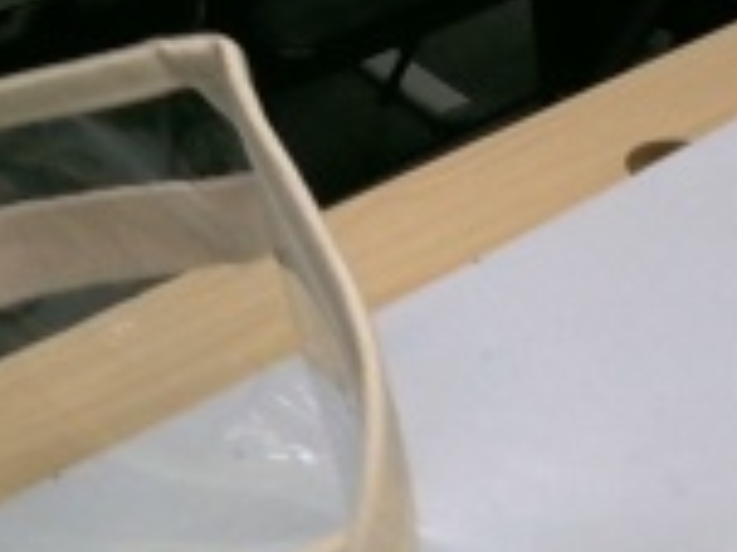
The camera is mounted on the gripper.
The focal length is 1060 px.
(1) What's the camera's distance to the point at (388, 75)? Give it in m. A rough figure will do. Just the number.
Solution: 1.81
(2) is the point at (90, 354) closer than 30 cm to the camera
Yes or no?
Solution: no
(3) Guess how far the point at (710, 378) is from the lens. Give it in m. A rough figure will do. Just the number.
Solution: 0.41
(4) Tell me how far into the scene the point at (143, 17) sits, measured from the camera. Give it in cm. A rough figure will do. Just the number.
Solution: 205
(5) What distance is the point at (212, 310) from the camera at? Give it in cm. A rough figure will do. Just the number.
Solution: 47
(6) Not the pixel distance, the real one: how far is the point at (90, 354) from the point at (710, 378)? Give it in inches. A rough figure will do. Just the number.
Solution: 10
